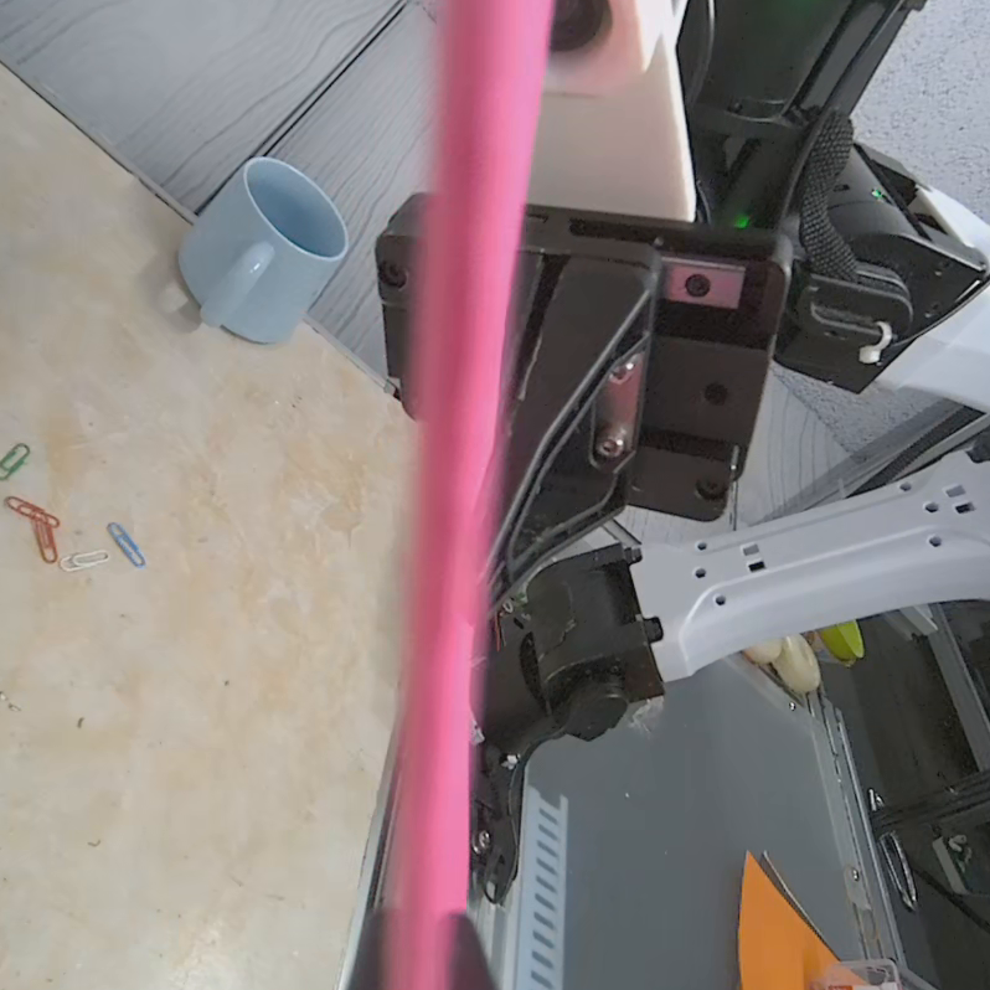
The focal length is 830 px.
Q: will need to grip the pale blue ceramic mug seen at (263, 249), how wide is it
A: Probably around 9.7cm.
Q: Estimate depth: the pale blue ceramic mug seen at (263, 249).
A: That's 55.3cm.
